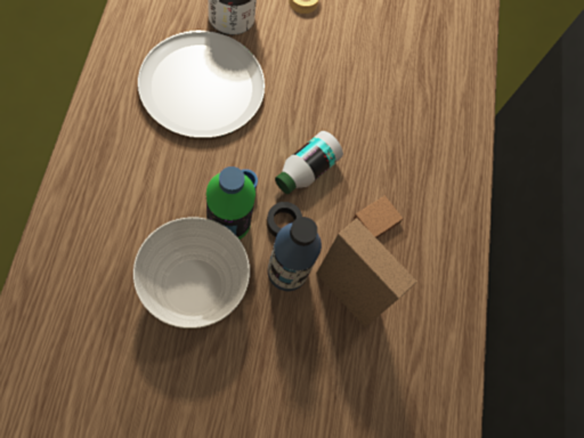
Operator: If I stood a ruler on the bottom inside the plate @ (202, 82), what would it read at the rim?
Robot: approx. 1.2 cm
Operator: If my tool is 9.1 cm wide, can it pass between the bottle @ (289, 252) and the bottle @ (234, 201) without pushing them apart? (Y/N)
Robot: N
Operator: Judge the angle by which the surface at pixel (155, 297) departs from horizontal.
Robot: approx. 59 degrees
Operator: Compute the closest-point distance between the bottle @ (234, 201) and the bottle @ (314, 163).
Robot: approx. 5.4 cm
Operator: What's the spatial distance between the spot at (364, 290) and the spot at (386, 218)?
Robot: approx. 16.0 cm
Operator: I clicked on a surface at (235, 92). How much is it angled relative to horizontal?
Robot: approx. 0 degrees
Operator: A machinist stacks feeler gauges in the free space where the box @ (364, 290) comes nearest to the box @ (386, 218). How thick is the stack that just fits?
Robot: approx. 6.2 cm
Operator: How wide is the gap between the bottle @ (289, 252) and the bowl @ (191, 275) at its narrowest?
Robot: approx. 3.0 cm
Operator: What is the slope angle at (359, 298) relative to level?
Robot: approx. 90 degrees
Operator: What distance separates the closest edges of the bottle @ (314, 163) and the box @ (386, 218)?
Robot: approx. 7.3 cm
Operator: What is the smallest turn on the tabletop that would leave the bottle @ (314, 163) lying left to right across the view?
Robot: approx. 44 degrees
